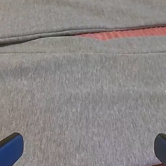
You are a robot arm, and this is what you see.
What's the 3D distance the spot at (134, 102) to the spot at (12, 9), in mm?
approx. 321 mm

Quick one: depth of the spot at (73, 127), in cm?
approx. 23 cm

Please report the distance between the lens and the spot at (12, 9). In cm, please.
approx. 41 cm

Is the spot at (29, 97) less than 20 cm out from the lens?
no

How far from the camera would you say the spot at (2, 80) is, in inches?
approx. 11 in

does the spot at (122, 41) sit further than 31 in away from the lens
no

